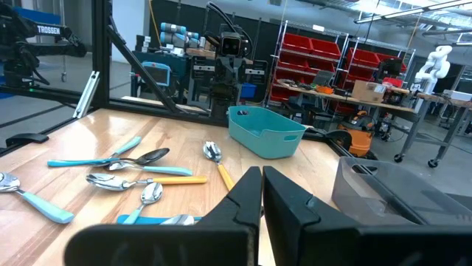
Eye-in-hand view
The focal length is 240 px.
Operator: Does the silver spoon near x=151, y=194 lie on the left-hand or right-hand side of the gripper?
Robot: Left.
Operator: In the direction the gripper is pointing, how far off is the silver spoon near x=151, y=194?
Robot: About 211 millimeters.
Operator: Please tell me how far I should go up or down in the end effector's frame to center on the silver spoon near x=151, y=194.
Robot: 158 millimeters down.
